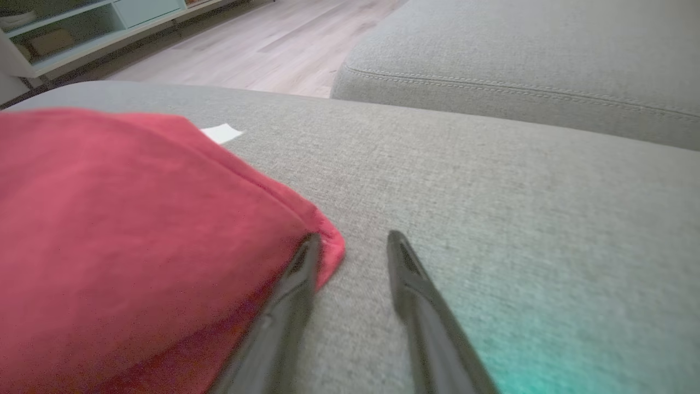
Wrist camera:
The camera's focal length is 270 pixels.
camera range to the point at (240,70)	1329 mm
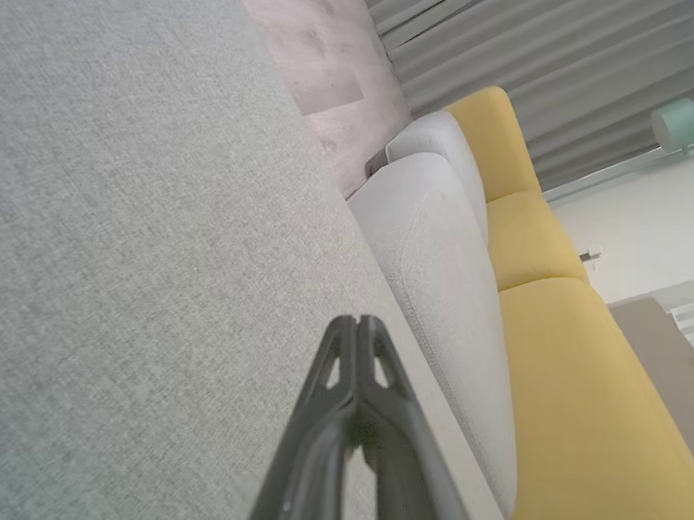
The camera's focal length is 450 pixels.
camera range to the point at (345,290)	316 mm
